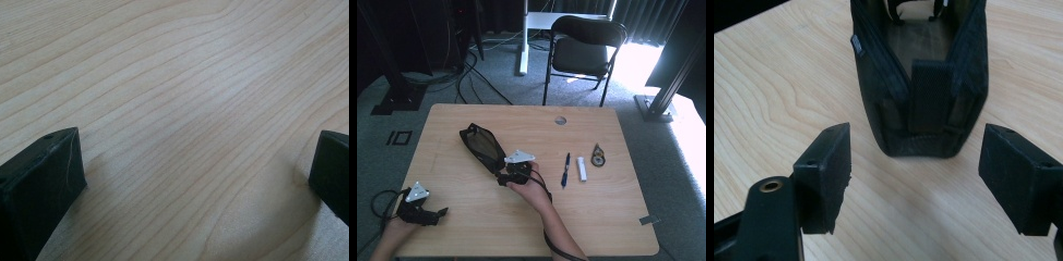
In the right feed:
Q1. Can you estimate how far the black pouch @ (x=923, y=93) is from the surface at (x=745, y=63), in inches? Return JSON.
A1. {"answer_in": 9.3}

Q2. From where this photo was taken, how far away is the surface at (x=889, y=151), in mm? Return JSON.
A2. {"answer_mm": 164}

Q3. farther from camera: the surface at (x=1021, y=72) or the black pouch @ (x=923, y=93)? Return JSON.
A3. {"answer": "surface at (x=1021, y=72)"}

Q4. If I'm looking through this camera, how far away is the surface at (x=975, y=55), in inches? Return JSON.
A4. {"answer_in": 4.9}

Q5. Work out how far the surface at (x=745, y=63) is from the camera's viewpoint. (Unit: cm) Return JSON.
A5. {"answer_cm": 26.2}

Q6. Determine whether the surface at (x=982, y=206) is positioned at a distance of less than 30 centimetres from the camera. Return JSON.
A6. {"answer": true}

